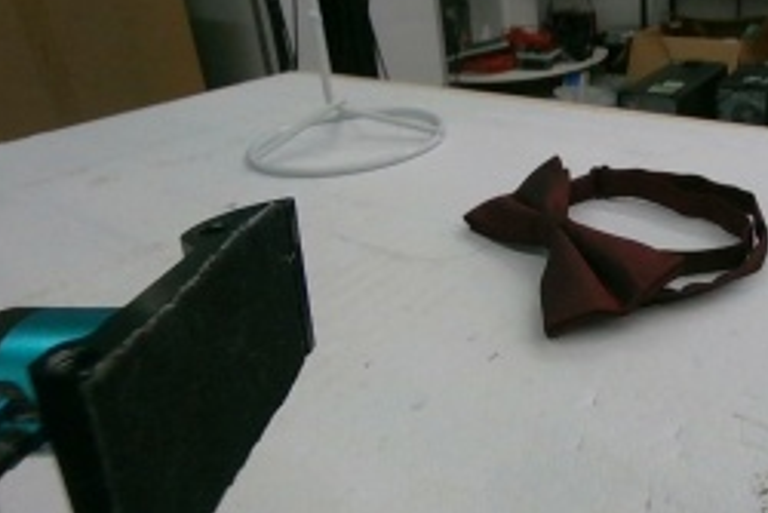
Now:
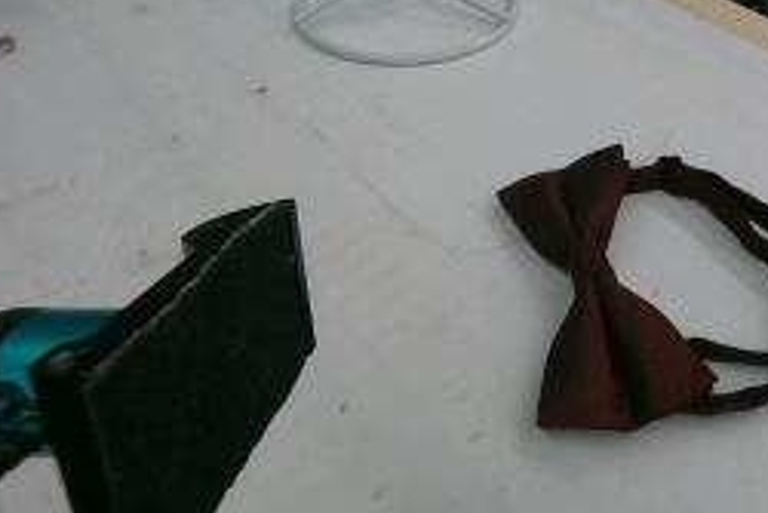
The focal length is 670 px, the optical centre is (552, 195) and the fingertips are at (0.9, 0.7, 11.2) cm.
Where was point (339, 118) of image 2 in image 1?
[308, 209]
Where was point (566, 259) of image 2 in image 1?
[536, 234]
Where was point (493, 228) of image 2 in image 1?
[466, 243]
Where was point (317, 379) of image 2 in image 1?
[337, 351]
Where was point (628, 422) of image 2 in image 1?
[621, 307]
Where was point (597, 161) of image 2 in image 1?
[542, 173]
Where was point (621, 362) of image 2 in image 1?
[603, 274]
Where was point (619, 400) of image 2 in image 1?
[609, 295]
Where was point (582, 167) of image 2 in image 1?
[530, 182]
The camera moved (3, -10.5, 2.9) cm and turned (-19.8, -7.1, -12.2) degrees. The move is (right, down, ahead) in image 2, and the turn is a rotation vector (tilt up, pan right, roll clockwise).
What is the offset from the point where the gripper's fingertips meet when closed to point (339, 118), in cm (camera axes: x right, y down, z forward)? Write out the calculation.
Match in image 1: (308, 209)
Lens distortion: small
With the camera's turn undone = (308, 209) rotated by (19.8, 7.1, 12.2) degrees = (414, -71)
Shift in y = -71 - 118 = -189 px
Pixels from centre = -71 - 195 = -266 px
Depth = (focal length · move down - pixels from centre · move ahead) / shift = (670 · (-10.5) - (-266) · 2.9) / (-189) = (-7035 - (-771.4)) / (-189) = -6263.6 / (-189) = 33.1 cm
Right of the camera = (x - centre x) · depth / focal length = (339 - 552) · 33.1 / 670 = -10.5 cm
Down from the camera = (y - centre y) · depth / focal length = (118 - 195) · 33.1 / 670 = -3.8 cm
Offset = (right, down, depth) - fingertips = (-10.5, -3.8, 33.1) - (0.9, 0.7, 11.2) = (-11.4, -4.5, 21.9) cm
Between the fingers? no
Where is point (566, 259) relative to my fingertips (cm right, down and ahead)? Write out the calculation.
Match in image 1: (536, 234)
Lens distortion: small
With the camera's turn undone = (536, 234) rotated by (19.8, 7.1, 12.2) degrees = (638, 3)
Shift in y = 3 - 259 = -256 px
Pixels from centre = 3 - 195 = -192 px
Depth = (focal length · move down - pixels from centre · move ahead) / shift = (670 · (-10.5) - (-192) · 2.9) / (-256) = (-7035 - (-556.8)) / (-256) = -6478.2 / (-256) = 25.3 cm
Right of the camera = (x - centre x) · depth / focal length = (566 - 552) · 25.3 / 670 = 0.5 cm
Down from the camera = (y - centre y) · depth / focal length = (259 - 195) · 25.3 / 670 = 2.4 cm
Offset = (right, down, depth) - fingertips = (0.5, 2.4, 25.3) - (0.9, 0.7, 11.2) = (-0.4, 1.7, 14.1) cm
Between the fingers? no
